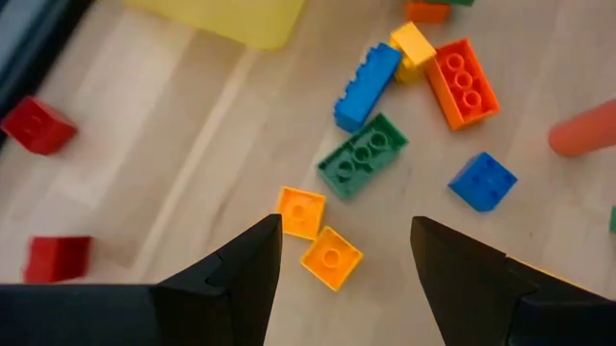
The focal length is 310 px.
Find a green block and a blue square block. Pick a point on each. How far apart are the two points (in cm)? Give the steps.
Green block: at (364, 153), depth ≈ 23.1 cm
Blue square block: at (481, 181), depth ≈ 22.3 cm
Offset across the image ≈ 8.6 cm
Depth offset = 23.1 - 22.3 = 0.8 cm
Total distance = √(offset across the image² + depth offset²) = √(8.6² + 0.8²) = 8.6 cm
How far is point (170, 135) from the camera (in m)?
0.255
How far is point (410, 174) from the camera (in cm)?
24.5
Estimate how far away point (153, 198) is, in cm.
24.7
